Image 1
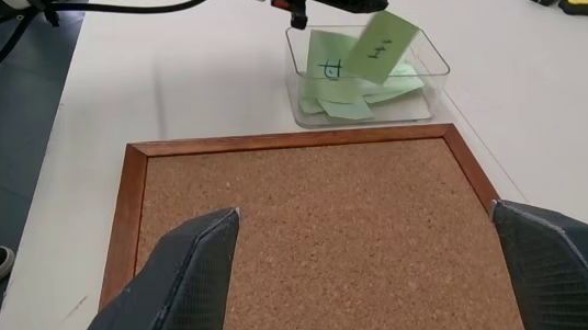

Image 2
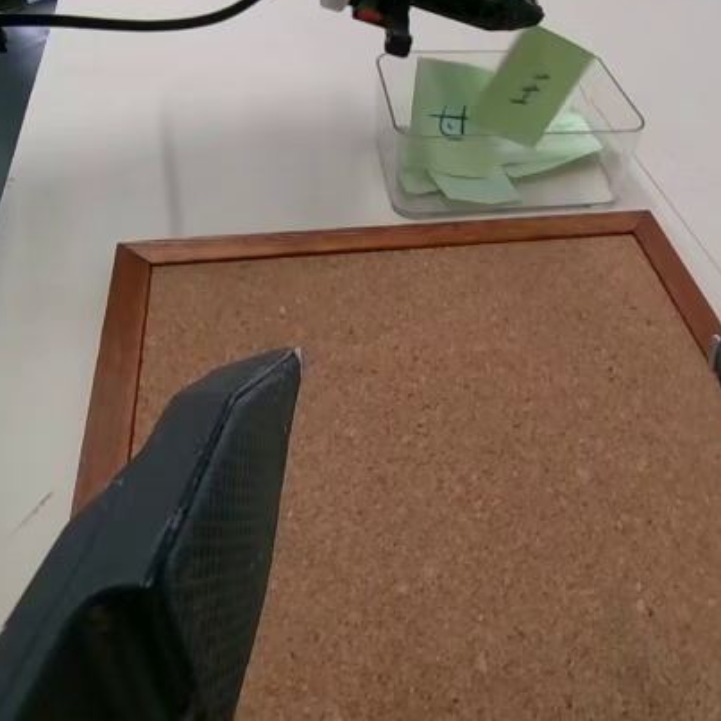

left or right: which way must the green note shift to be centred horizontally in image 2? Left.
